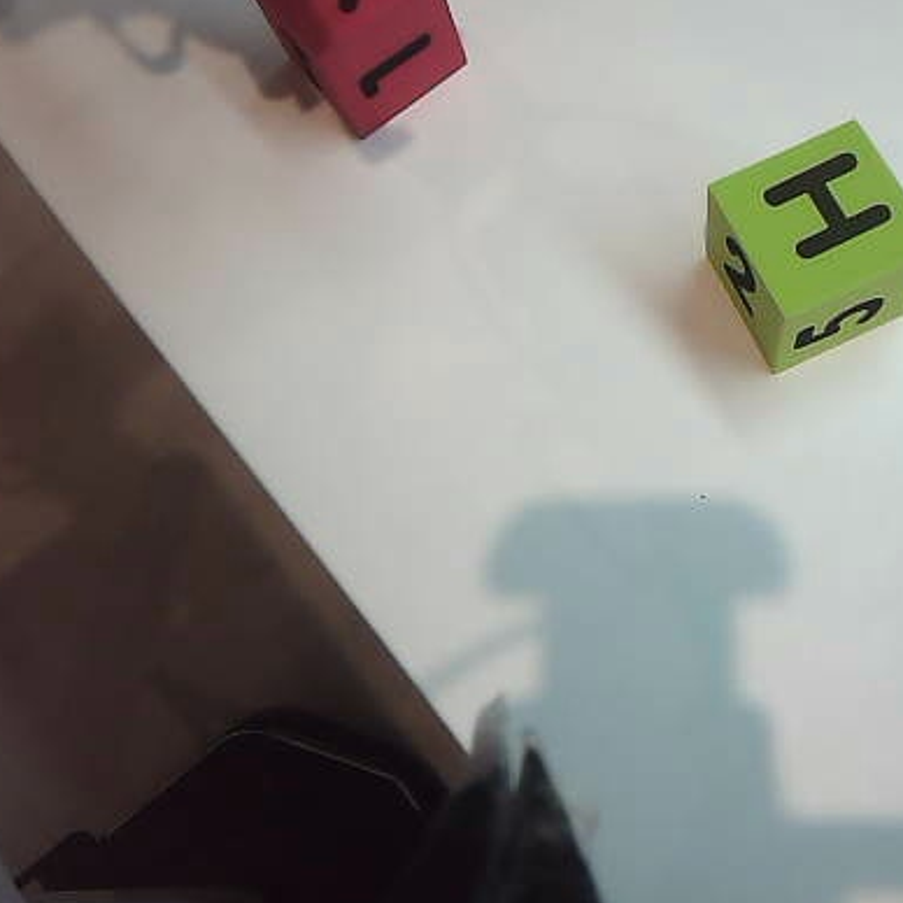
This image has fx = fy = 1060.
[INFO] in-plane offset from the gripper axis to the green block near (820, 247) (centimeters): right by 6.6, down by 5.3
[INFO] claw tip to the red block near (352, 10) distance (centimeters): 31.0
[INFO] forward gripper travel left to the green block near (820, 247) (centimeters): 22.2
